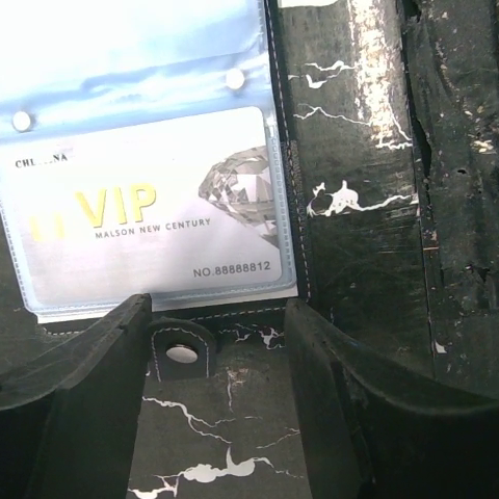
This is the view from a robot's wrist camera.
Which way should a virtual pan shift the view, right or left, so that the card holder seen at (125, 98) drifts toward the centre?
left
Which way should the silver VIP card seen at (143, 205) slide to reach the nearer side edge of the photo, left or right?
left
